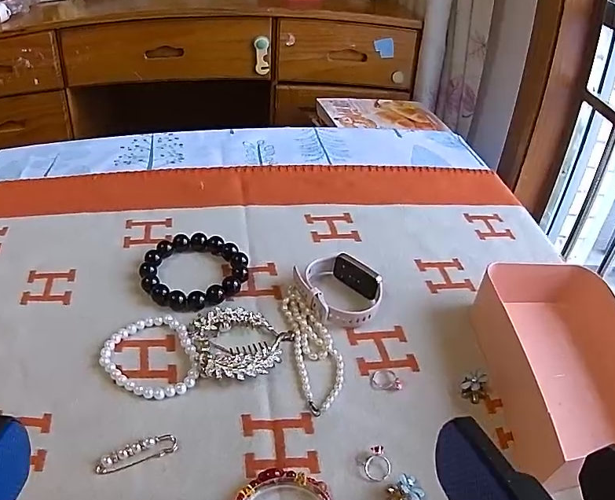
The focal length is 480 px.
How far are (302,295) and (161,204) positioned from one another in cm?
18.7

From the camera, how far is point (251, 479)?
26.4 cm

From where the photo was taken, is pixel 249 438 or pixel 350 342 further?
pixel 350 342

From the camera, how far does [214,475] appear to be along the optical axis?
0.26 metres

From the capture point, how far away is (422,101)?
1131mm

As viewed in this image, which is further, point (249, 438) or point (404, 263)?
point (404, 263)

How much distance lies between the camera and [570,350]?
36.7 centimetres

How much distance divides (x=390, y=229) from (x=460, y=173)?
0.557ft

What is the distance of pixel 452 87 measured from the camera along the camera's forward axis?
1.10 metres

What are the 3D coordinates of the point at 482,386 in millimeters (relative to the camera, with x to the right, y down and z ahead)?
(133, 98, 334)

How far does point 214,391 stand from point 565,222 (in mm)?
954

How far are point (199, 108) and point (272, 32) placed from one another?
0.876 feet

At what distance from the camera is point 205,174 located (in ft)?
1.71

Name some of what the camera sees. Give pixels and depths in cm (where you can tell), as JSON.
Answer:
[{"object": "black bead bracelet", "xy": [193, 271]}, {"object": "pearl bracelet", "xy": [149, 356]}, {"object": "pin brooch", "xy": [136, 452], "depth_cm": 26.6}, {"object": "wooden desk", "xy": [183, 41], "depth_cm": 99.6}, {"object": "pink-strapped watch", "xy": [345, 288], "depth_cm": 40.1}, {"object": "silver leaf hair comb", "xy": [234, 352], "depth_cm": 33.6}]

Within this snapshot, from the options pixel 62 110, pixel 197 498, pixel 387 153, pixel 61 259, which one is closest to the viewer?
pixel 197 498

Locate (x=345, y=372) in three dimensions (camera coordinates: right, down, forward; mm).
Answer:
(28, 86, 335)

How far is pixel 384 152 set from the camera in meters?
0.60

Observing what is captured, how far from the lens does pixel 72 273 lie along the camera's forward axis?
0.38 meters
